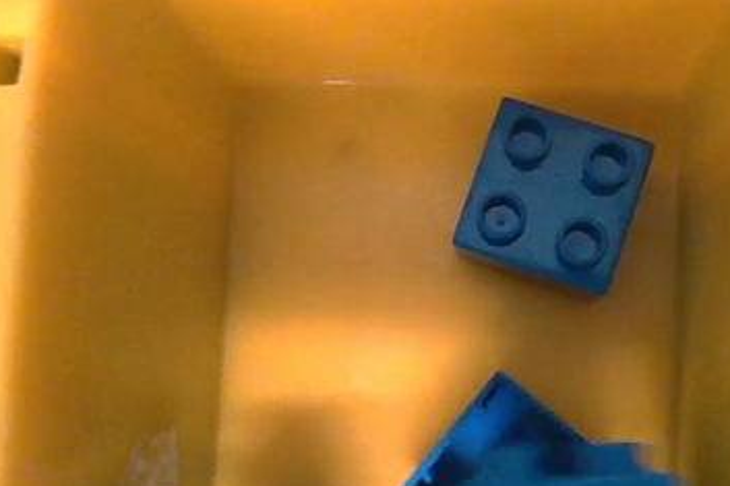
Q1. Suppose the image is cut down the middle and the two halves trade places. Would the part of the orange-yellow bin at column 253, row 38 then sit in the right-hand half?
A1. yes

Q2. For the shortest reach from an image edge to the blue lego at column 557, row 183, should the arm enter from the right or left edge?
A2. right

